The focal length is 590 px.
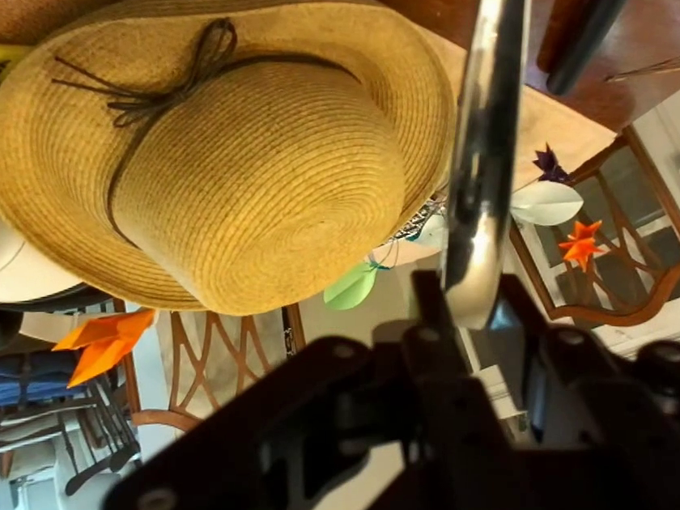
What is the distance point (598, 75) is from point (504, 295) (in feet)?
1.599

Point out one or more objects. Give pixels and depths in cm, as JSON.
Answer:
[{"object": "metal spoon", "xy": [486, 138], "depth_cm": 14.5}]

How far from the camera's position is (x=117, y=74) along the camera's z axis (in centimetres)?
34.7

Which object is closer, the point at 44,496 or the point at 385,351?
the point at 385,351

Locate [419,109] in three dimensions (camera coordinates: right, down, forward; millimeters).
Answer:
(60, -109, 440)

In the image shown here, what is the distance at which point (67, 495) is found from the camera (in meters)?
3.078

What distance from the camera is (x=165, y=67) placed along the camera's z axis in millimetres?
358

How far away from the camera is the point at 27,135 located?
1.219 ft

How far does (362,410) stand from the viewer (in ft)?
0.396

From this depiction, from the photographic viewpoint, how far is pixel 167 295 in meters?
0.494

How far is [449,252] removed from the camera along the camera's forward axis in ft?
0.524

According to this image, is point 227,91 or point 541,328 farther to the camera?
point 227,91

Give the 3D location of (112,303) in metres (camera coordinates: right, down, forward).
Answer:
(-0.194, 0.041, 0.514)

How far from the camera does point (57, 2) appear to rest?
1.047 feet

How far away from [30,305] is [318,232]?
23.9 cm

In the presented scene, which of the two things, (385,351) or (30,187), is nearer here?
(385,351)

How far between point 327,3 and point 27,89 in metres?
0.180

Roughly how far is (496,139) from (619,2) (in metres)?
0.339
